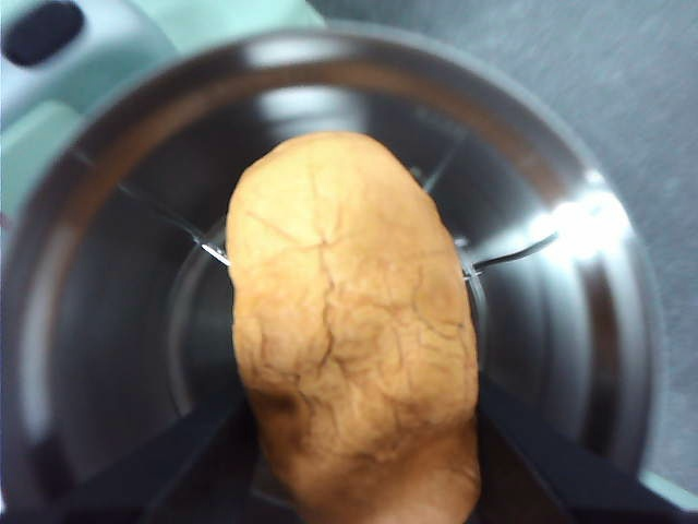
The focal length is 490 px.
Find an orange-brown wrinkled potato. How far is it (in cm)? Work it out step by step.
Position in the image: (354, 333)
Edge pixels: (235, 340), (470, 321)
Span in pixels = √((470 − 235)² + (340 − 321)²) = 236 px
Physical span ≈ 4.7 cm
Depth = focal length × physical span / span in pixels = 490 × 4.7 / 236 = 9.8 cm
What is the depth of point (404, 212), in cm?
10.1
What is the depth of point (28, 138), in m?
0.150
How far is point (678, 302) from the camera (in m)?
0.269
